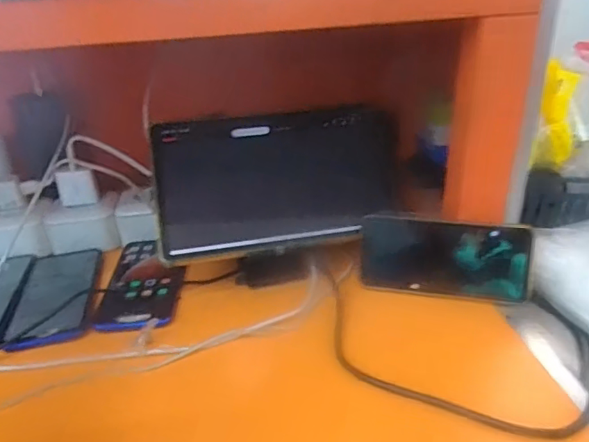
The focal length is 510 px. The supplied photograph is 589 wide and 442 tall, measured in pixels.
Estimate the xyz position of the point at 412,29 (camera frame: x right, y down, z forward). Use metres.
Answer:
(0.185, -0.298, 0.796)

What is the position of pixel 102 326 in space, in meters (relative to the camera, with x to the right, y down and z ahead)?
(-0.188, 0.104, 0.505)

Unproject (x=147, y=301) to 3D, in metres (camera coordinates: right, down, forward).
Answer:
(-0.153, 0.083, 0.534)

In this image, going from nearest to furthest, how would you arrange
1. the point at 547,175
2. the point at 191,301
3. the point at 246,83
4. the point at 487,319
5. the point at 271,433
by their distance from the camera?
1. the point at 271,433
2. the point at 487,319
3. the point at 191,301
4. the point at 547,175
5. the point at 246,83

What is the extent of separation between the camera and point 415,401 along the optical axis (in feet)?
1.41

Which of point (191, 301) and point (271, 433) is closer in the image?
point (271, 433)

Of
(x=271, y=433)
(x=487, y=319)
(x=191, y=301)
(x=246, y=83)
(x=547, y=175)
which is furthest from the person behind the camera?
(x=246, y=83)

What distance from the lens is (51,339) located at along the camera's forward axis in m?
0.49

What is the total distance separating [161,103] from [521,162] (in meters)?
0.44

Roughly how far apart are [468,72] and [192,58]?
37.9 cm

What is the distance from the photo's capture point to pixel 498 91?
457 mm

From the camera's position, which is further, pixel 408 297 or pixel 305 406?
pixel 408 297

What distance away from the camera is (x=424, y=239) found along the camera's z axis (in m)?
0.52

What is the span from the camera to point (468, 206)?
0.51 metres

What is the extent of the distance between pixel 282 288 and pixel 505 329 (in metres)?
0.23

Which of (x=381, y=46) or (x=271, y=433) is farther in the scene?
(x=381, y=46)

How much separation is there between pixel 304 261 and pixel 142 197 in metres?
0.23

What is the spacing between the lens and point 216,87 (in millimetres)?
729

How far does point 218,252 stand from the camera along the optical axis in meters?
0.53

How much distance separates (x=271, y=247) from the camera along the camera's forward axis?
530 millimetres

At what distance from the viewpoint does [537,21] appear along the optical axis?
0.43 m

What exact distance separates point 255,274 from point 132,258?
6.02 inches

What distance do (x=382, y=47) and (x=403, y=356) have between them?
1.741 feet
